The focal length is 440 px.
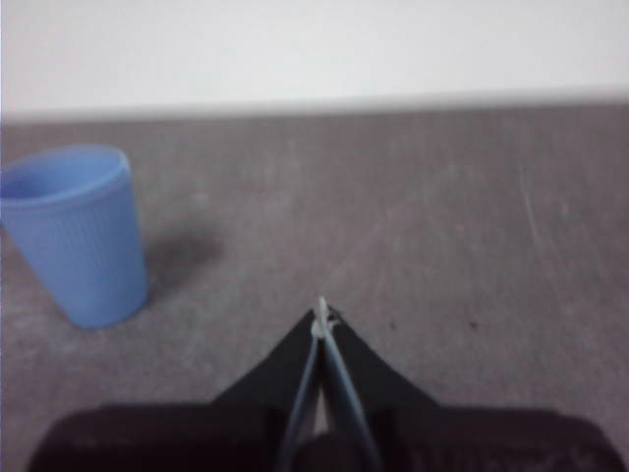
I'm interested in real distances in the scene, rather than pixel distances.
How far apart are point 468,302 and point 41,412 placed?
10.83 inches

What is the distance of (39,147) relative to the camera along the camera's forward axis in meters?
0.625

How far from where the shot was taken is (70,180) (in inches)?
12.08

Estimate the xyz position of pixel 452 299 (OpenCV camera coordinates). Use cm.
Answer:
(9.2, 4.6, 31.5)

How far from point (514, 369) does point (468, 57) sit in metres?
0.533

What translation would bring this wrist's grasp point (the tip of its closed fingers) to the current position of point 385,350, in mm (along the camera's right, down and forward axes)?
(40, 47, 146)

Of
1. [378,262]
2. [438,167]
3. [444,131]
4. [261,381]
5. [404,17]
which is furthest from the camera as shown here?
[404,17]

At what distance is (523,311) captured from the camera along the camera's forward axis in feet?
0.987

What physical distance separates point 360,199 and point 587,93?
468 millimetres

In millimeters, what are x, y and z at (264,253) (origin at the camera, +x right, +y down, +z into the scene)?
(-49, 16, 377)

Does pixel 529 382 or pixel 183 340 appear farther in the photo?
pixel 183 340

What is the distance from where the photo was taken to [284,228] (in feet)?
1.340

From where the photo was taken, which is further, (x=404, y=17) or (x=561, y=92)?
(x=561, y=92)

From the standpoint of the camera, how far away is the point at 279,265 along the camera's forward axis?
362mm

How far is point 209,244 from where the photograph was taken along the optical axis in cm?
39.3

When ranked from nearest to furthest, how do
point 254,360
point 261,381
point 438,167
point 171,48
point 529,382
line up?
1. point 261,381
2. point 529,382
3. point 254,360
4. point 438,167
5. point 171,48

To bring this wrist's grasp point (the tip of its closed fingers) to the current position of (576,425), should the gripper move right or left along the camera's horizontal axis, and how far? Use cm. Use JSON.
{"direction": "right", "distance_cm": 3.2}

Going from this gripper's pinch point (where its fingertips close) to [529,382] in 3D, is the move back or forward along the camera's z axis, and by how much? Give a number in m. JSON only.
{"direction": "forward", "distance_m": 0.120}

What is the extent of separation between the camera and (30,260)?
0.264m

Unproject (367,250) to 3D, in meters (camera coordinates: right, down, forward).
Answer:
(0.038, 0.013, 0.371)

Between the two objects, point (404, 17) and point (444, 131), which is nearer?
point (444, 131)

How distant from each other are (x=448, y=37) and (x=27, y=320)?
0.618 m

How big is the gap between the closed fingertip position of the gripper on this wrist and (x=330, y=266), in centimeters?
22.1

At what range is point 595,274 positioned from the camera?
1.076 feet

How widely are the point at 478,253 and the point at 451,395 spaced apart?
142 millimetres

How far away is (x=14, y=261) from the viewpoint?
1.260ft

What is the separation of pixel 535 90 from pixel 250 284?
0.569 m
